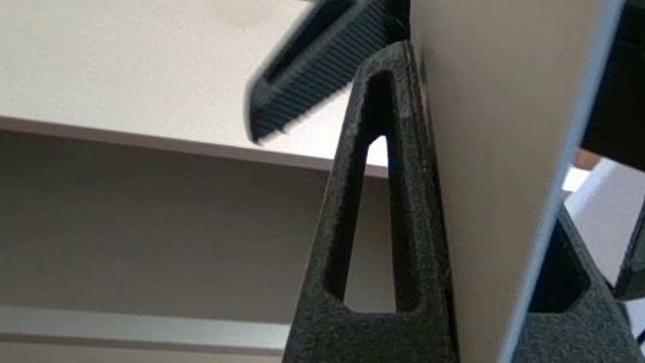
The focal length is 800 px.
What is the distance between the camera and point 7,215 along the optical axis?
1.201 metres

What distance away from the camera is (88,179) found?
132.1 centimetres

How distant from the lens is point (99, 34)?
1.052 metres

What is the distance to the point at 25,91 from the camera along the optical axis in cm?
91.5

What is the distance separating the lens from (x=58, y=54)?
0.991 metres

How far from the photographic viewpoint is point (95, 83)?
97.2 centimetres

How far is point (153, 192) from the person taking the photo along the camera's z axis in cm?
135.7

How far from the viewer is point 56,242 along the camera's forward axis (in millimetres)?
1200

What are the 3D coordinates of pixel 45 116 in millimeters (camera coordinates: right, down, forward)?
(-305, -73, 888)

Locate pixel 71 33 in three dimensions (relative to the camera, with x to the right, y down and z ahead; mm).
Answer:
(-326, -194, 1034)

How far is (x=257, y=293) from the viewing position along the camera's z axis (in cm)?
127.1

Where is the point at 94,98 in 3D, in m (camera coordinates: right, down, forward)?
(-0.269, -0.101, 0.950)
